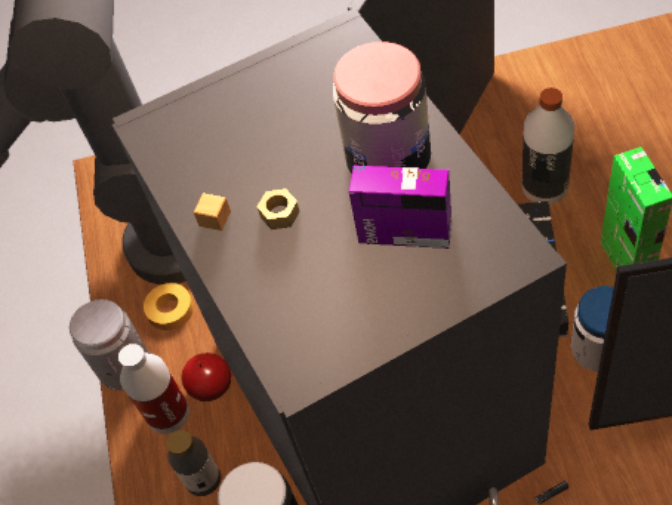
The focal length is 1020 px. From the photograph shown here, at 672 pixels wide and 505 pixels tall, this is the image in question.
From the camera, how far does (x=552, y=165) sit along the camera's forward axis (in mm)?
1411

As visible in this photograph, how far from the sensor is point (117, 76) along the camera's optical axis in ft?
3.99

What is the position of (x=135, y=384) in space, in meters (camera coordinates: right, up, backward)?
(-0.242, -0.160, -1.256)

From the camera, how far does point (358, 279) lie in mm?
908

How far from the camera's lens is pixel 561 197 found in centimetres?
148.3

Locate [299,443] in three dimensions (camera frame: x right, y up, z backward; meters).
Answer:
(-0.031, -0.166, -0.885)

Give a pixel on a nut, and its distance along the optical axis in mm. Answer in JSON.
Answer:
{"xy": [274, 202], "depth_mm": 960}

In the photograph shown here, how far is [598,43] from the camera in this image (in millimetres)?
1653

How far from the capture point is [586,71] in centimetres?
162.2

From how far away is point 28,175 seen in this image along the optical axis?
2.48 m

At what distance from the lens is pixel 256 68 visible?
107.1 centimetres

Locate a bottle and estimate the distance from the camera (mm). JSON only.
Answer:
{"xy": [548, 150], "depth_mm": 1386}
